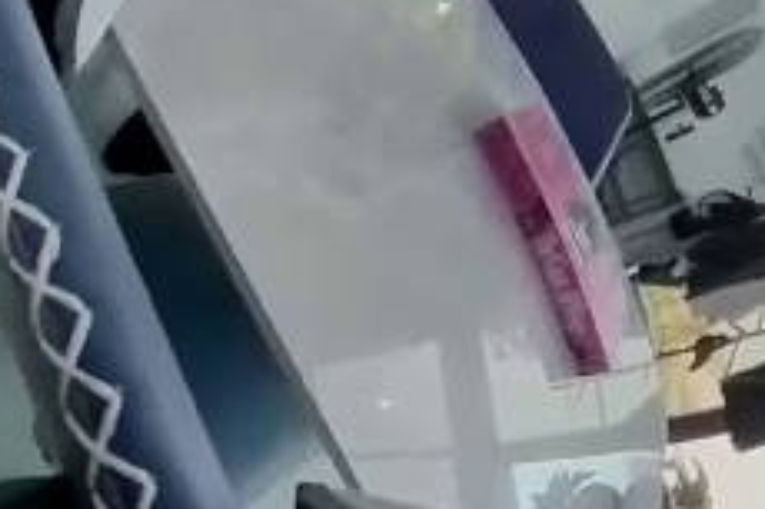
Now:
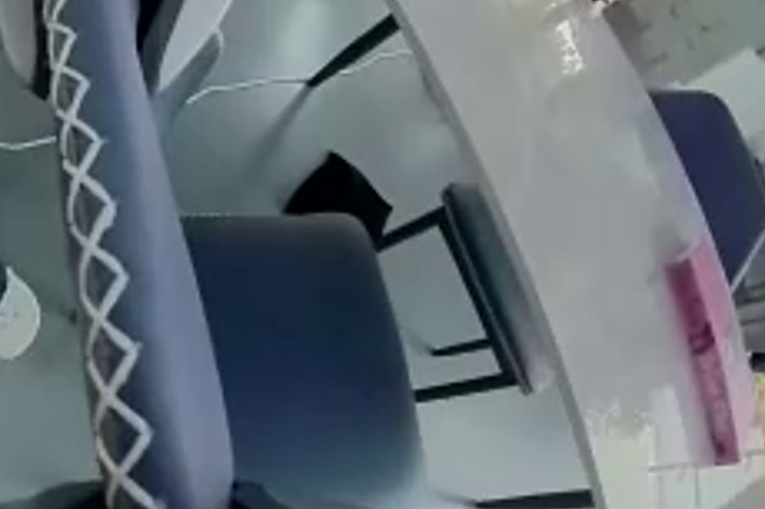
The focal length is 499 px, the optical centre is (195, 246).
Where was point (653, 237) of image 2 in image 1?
[456, 101]
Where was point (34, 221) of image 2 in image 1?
out of view
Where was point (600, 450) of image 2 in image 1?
[323, 371]
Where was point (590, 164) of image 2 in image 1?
[337, 5]
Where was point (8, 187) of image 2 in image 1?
out of view
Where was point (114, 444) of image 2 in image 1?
on the gripper
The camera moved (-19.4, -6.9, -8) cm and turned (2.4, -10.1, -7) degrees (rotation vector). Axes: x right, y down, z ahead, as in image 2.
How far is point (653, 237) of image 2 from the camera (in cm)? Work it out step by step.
Same point in image 1: (456, 101)
Lens distortion: too large to triangulate
Estimated depth ~ 43.9 cm
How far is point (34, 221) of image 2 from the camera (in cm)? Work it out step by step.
Same point in image 1: out of view, so can't triangulate
Estimated depth ~ 93.9 cm
